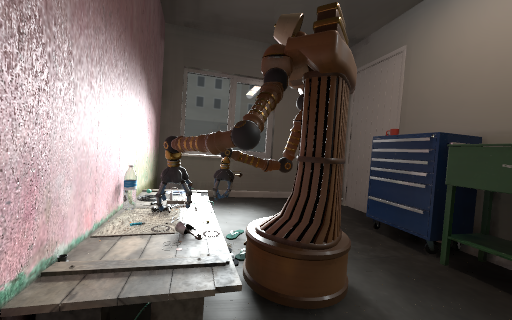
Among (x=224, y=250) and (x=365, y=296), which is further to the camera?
(x=365, y=296)

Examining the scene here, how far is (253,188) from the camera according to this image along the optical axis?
143.64 inches

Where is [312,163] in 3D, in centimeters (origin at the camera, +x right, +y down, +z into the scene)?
(28.0, 1.7, 112.9)

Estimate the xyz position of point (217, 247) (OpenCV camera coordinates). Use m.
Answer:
(-0.190, 0.432, 1.123)

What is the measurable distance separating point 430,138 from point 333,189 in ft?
4.122

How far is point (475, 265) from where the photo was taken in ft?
5.486

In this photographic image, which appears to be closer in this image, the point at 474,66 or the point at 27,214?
the point at 27,214

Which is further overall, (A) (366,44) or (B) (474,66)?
(A) (366,44)

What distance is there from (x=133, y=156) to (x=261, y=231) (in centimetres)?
134.9

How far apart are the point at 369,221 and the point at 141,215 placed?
2.421 metres

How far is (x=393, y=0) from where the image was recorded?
2448 mm

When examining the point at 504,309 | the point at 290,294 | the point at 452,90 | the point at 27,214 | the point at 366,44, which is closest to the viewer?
the point at 27,214

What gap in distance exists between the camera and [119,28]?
142.5cm

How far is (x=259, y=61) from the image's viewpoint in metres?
3.571

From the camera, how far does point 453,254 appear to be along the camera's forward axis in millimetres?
1849

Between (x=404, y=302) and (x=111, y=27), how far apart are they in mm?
2183

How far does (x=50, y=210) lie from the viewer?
0.834m

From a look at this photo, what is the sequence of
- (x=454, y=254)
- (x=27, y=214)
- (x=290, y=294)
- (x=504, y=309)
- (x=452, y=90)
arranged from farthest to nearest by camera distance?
(x=452, y=90)
(x=454, y=254)
(x=504, y=309)
(x=290, y=294)
(x=27, y=214)

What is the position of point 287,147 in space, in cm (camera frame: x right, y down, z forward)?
(21.3, -8.4, 153.7)

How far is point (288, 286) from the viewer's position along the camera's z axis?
1.065 m

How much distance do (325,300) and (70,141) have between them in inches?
51.99

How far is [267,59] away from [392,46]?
8.182 feet

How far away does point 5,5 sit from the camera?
0.593m
